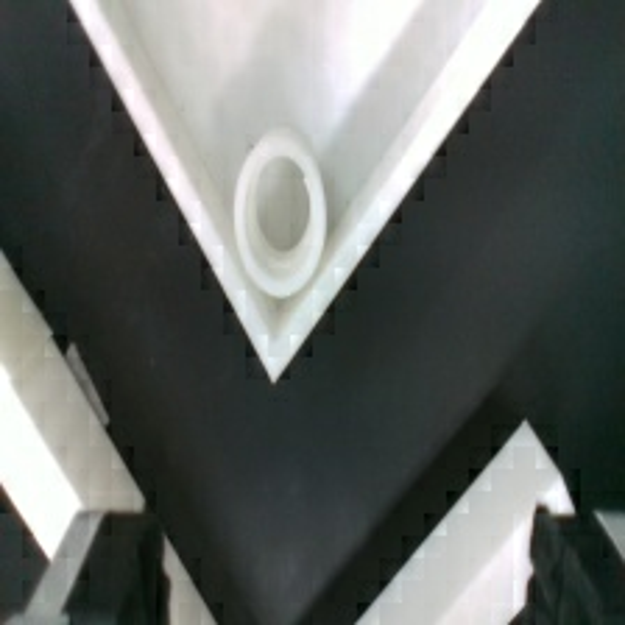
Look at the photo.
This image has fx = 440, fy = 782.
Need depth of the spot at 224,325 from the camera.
19.5 cm.

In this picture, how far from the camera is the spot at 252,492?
20.9 cm.

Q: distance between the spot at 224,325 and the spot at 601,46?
17.1 cm.

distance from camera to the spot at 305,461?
20.7 cm.

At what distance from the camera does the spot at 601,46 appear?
18.2 cm.

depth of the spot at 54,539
17.3 cm.

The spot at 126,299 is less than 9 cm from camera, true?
Nope.

